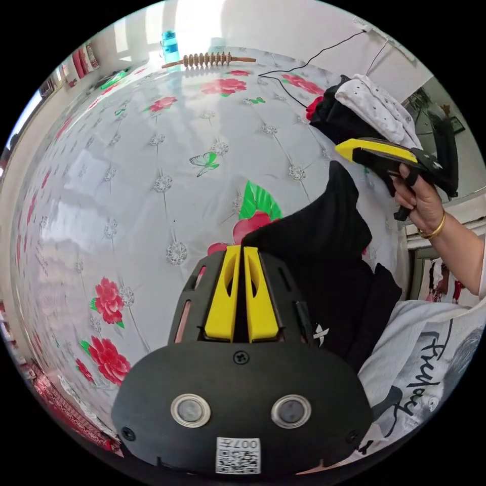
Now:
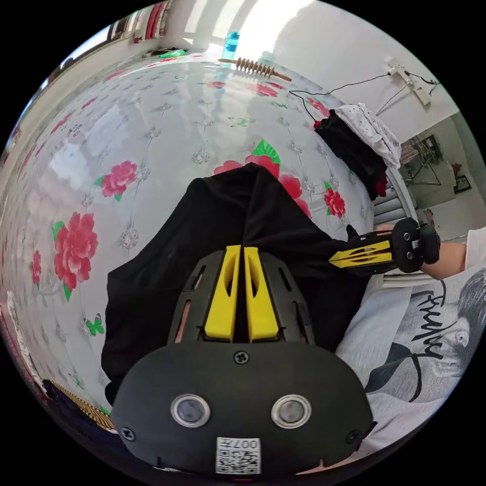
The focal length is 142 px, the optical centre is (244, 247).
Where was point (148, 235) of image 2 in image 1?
hidden
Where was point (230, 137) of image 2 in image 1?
[202, 199]
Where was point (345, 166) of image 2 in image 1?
[359, 165]
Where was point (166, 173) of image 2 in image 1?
[149, 291]
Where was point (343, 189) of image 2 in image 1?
[365, 206]
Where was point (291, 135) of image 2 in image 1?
[284, 149]
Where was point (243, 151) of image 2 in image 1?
[226, 219]
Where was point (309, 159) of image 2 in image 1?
[317, 183]
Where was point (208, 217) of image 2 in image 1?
hidden
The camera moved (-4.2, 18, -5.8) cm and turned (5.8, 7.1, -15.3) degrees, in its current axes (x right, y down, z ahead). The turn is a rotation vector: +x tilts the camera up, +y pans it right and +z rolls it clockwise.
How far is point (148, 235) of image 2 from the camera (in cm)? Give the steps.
Same point in image 1: hidden, so can't triangulate
Estimated depth: about 19.9 cm
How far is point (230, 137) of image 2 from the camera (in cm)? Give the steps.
Same point in image 1: (202, 199)
Lens distortion: too large to triangulate
Estimated depth: about 27.2 cm
